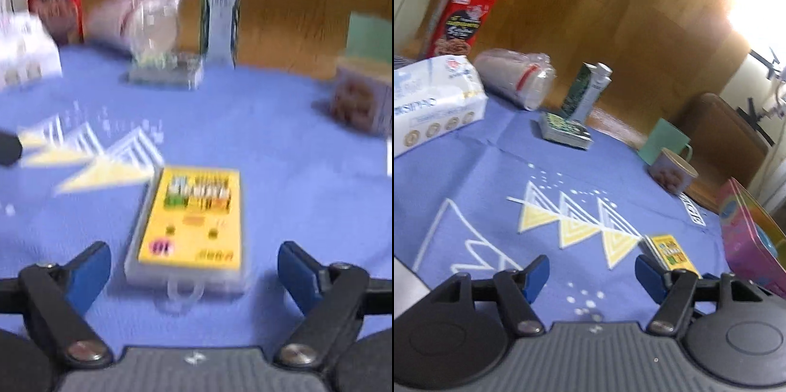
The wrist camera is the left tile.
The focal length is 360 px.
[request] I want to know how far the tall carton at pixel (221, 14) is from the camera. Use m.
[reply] The tall carton at pixel (221, 14) sits about 0.402 m away.
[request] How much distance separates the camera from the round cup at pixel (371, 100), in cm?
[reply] I'd estimate 26.8 cm.
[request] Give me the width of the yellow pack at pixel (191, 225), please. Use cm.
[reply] I'd estimate 4.9 cm.
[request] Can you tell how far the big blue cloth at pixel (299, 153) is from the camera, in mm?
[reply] I'd estimate 239 mm.
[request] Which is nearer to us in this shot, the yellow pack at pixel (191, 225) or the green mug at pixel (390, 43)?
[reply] The yellow pack is closer.
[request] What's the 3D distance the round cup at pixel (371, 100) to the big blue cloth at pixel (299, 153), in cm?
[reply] I get 9.2 cm.
